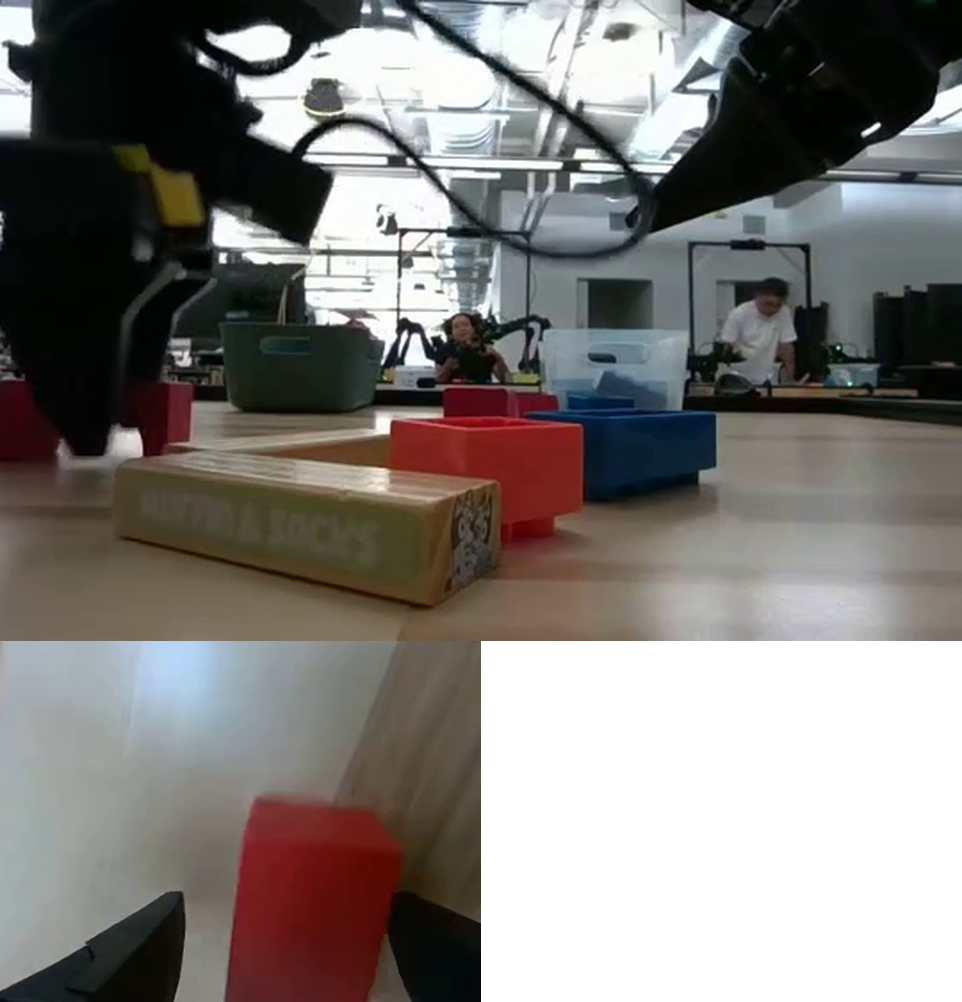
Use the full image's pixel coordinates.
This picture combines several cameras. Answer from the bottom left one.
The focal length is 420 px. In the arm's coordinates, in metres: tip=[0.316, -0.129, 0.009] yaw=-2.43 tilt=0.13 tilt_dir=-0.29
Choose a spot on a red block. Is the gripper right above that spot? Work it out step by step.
Red block: at (308, 928)
Spot straight below the gripper: (285, 913)
Offset right in the picture ≈ 0.005 m
Offset up in the picture ≈ 0.006 m (measured in the arm's xy plane; from this camera angle, the point appears below the landing spot)
Picture right, in the arm's axes = (cos(yaw), sin(yaw)) = (cos(-2.43), sin(-2.43)) = (-0.757, -0.653)
Picture up, in the arm's axes = (-sin(yaw), cos(yaw)) = (0.653, -0.757)
Move = offset right × picture right + offset up × picture up = 0.005 × (-0.757, -0.653) + 0.006 × (0.653, -0.757) = (0.000, -0.008) m
Target = tip + move = (0.316, -0.129) + (0.000, -0.008) = (0.316, -0.137) m
Distance to move = √(0.000² + (-0.008)²) = 0.008 m
Lined up (within 0.02 m)? 0.008 < 0.02, so yes
